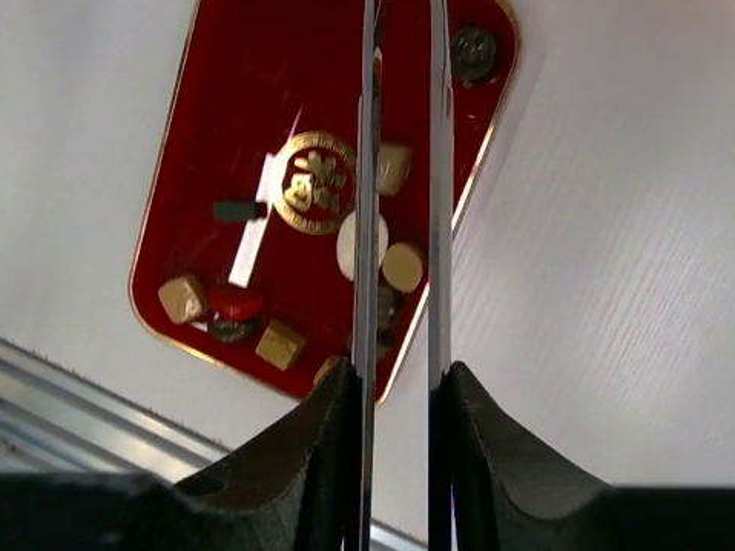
[request] Determine whether the tan square @ (x=281, y=344) is wider than 50 mm.
[reply] No
[request] What is the true 3D distance from the dark red tray @ (x=272, y=72) to the tan square @ (x=281, y=344)?
[reply] 149 mm
[request] i need the depth for the dark red tray
[reply] 322 mm
